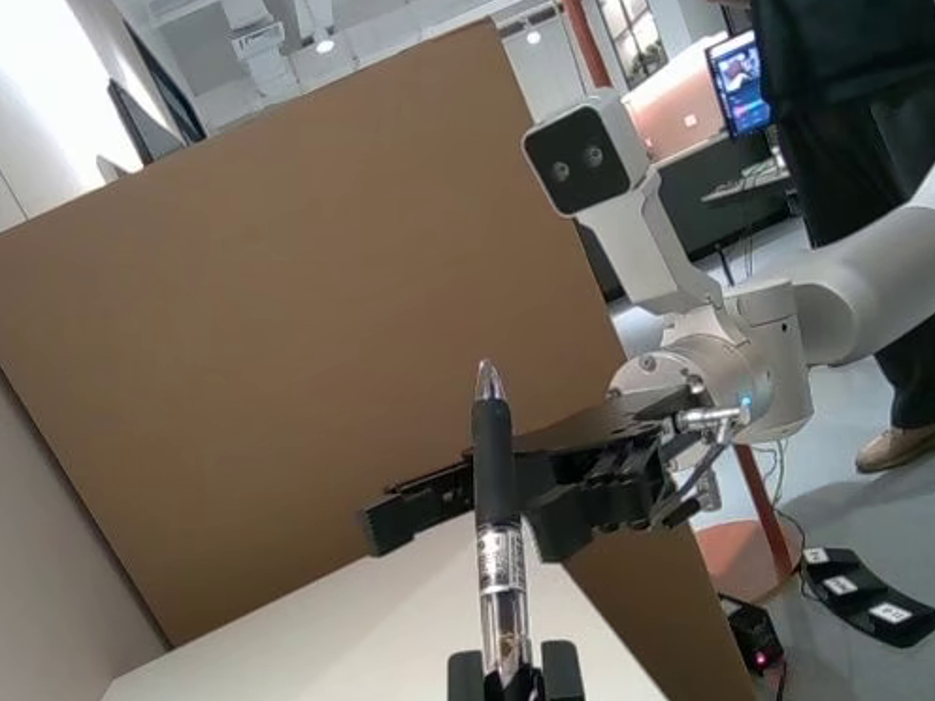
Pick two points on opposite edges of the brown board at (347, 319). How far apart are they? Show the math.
Actual size ~ 68.8 cm
Endpoints: (57, 454), (562, 221)
Apparent size = sqrt((562 - 57)**2 + (454 - 221)**2) = 556 px
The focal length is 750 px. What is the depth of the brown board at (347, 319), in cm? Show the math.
Depth = focal length * actual size / apparent size = 750 * 68.8 / 556 = 92.8 cm
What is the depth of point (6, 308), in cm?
87.2
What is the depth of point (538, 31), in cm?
503.6
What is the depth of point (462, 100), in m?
0.876
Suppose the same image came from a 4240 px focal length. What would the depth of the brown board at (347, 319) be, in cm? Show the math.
Depth = focal length * actual size / apparent size = 4240 * 68.8 / 556 = 524.7 cm
